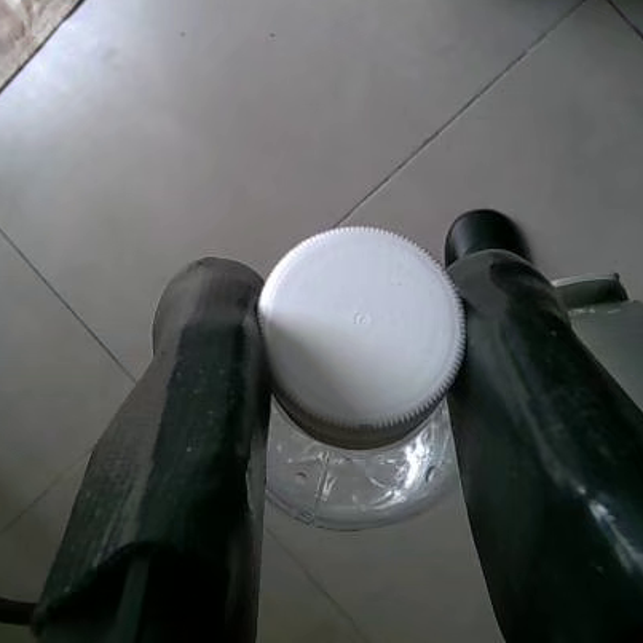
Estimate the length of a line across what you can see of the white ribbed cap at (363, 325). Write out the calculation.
Real span ~ 2.9 cm
Edge pixels: (340, 228), (391, 441)
Span in the image = sqrt((391 - 340)**2 + (441 - 228)**2) = 219 px
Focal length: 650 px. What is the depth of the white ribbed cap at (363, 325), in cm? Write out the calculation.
Distance from the camera = focal length * real span / span in the image = 650 * 2.9 / 219 = 8.6 cm
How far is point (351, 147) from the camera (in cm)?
62.4
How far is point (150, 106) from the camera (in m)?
0.65
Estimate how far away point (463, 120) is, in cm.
60.5
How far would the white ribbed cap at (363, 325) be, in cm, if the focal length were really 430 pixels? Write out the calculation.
Distance from the camera = focal length * real span / span in the image = 430 * 2.9 / 219 = 5.7 cm
